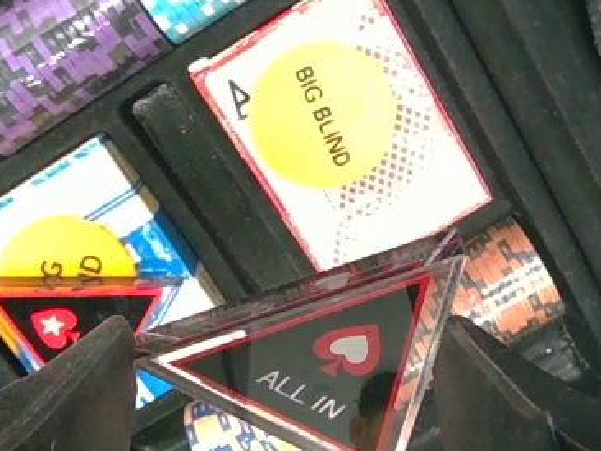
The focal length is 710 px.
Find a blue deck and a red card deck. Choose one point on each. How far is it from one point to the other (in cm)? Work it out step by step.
Blue deck: pixel (112, 187), depth ~ 23.8 cm
Red card deck: pixel (373, 187), depth ~ 24.3 cm
Gap in the image plane ~ 8.8 cm
Depth gap = 24.3 - 23.8 = 0.5 cm
Straight-line distance = sqrt(gap in the image plane**2 + depth gap**2) = sqrt(8.8**2 + 0.5**2) = 8.8 cm
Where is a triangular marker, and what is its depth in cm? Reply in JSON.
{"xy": [48, 318], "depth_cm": 23.8}
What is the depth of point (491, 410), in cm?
10.5
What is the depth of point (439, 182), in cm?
24.4
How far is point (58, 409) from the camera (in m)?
0.095
